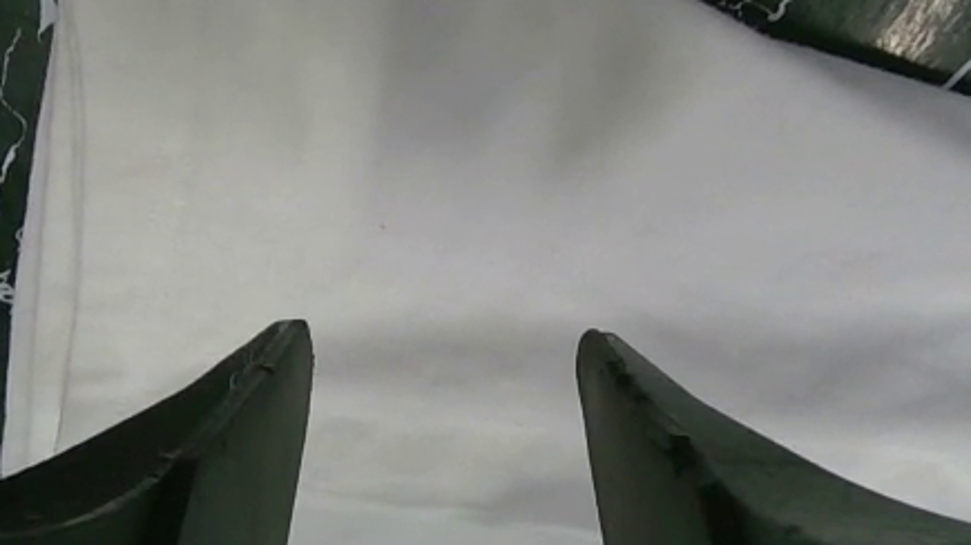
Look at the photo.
**Question:** Looking down the gripper's axis, how far ahead of the tips is the white fabric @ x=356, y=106?
**Answer:** About 4.7 cm.

**Question:** Lateral shift needed to align the end effector with the white fabric?
**Answer:** 1.8 cm left.

